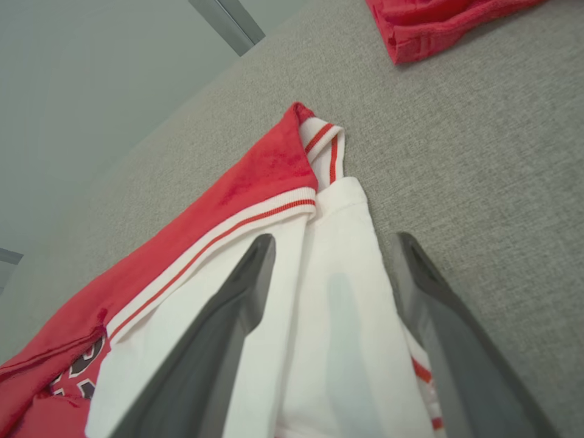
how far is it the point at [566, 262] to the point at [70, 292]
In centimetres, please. 38.6
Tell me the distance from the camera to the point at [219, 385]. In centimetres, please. 6.6
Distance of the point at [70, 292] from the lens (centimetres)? 31.2
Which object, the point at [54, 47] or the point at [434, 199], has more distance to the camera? point at [54, 47]
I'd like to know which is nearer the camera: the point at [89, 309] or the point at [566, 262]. point at [566, 262]
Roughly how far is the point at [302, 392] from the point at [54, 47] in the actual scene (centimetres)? 73.1
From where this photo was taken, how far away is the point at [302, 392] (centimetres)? 11.1
